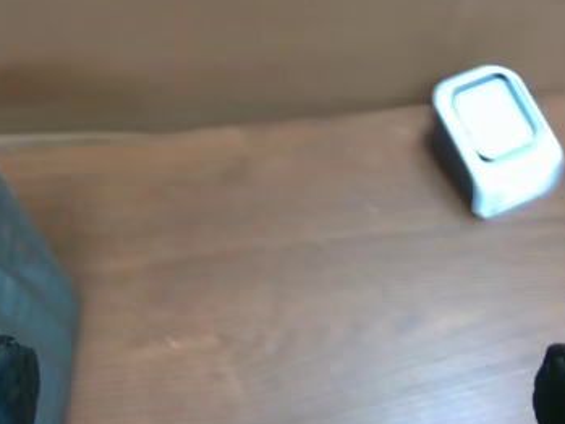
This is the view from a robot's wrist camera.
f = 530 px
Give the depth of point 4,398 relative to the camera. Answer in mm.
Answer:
about 90 mm
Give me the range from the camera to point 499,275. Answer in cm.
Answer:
about 50.6 cm
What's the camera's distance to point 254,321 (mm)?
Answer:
about 508 mm
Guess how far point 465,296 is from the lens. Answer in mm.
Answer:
about 500 mm
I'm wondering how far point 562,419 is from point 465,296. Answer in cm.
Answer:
about 43.1 cm
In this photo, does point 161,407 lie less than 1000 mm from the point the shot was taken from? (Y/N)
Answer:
Y
